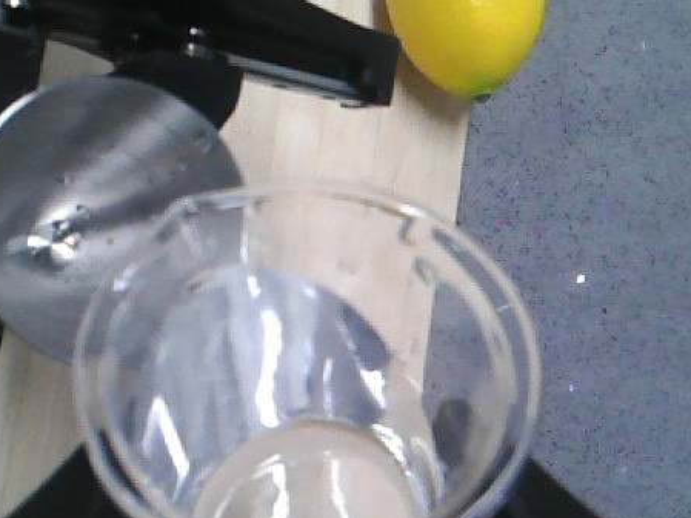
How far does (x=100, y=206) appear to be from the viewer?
0.132 m

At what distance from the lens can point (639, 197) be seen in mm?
445

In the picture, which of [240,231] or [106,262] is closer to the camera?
[240,231]

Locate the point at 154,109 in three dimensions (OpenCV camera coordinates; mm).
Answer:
(-33, -26, 128)

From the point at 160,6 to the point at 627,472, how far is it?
37.5 cm

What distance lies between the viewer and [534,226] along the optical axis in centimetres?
40.5

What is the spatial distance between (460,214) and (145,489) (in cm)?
30.6

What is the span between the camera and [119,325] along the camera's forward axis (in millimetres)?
95

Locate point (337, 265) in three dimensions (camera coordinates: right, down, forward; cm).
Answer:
(-0.1, 0.1, 11.2)

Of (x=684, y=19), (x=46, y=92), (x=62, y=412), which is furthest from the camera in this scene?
(x=684, y=19)

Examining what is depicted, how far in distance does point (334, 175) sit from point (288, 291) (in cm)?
22.0

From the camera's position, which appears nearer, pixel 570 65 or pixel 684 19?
pixel 570 65

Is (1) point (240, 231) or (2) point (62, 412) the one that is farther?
(2) point (62, 412)

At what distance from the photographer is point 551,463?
401 mm

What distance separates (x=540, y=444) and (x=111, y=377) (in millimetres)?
342

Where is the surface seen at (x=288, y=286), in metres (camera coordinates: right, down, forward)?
(-0.008, 0.004, 0.110)

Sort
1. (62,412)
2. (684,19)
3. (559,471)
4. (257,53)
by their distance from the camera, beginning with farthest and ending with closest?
(684,19) → (559,471) → (62,412) → (257,53)

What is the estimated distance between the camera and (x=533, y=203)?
15.96 inches

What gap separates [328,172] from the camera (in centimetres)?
32.5

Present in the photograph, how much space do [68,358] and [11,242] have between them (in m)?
0.022

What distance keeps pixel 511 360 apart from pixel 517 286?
0.281m

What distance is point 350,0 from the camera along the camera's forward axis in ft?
1.091

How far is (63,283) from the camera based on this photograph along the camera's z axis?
130 millimetres
